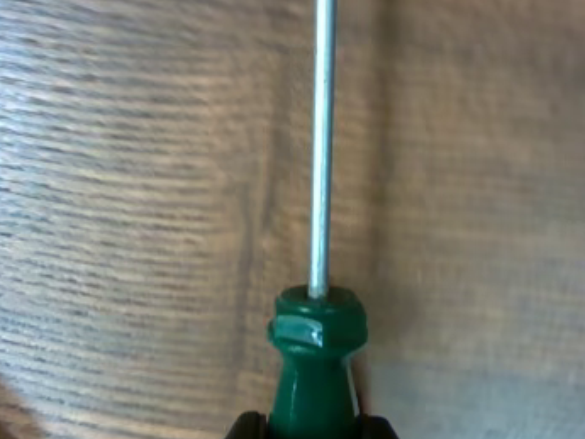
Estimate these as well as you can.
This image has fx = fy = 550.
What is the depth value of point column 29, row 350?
10.2 cm
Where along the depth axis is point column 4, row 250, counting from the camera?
9.9 cm
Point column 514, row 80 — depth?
9.0 cm
